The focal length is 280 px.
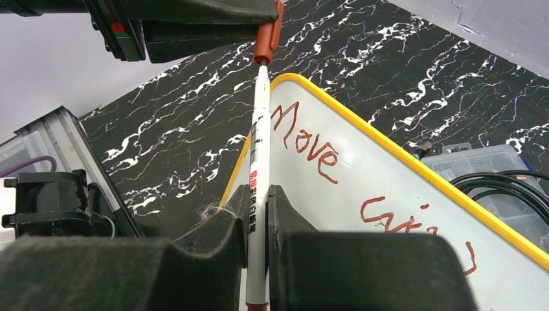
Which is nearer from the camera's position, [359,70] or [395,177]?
[395,177]

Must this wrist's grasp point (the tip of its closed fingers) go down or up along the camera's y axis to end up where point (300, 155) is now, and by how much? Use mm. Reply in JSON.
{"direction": "up", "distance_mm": 20}

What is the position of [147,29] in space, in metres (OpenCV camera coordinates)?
(-0.074, -0.074, 0.160)

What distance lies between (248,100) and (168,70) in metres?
0.202

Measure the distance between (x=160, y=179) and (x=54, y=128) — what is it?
270 mm

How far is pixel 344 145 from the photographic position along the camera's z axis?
0.201 m

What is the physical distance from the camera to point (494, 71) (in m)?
0.518

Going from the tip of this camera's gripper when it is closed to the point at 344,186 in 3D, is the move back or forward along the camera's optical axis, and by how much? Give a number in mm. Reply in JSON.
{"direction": "forward", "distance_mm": 56}

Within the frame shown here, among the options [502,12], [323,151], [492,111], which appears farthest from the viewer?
[502,12]

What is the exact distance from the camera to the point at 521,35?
510mm

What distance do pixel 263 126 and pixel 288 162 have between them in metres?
0.099

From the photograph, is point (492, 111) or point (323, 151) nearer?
point (323, 151)

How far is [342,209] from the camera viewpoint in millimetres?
210

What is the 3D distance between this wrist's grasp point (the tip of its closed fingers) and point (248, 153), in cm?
12.2

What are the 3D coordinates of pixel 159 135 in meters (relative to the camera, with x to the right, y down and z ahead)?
(-0.209, -0.041, 0.506)

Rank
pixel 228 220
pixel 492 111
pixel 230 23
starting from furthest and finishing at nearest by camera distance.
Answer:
pixel 492 111 > pixel 230 23 > pixel 228 220

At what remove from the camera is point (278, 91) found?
23.3 cm

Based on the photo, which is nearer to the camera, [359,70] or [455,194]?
[455,194]

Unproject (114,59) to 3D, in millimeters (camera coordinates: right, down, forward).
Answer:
(-322, -197, 558)

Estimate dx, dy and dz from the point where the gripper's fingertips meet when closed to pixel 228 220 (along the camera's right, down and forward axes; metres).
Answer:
(-0.007, 0.003, -0.057)

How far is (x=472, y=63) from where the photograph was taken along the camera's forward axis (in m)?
0.533

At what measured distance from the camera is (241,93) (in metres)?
0.541

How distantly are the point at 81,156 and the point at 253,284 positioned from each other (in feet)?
1.737

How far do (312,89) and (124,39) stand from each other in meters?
0.126

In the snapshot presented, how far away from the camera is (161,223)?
1.383ft

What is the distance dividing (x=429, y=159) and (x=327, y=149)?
0.256m

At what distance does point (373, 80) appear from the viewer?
530 millimetres
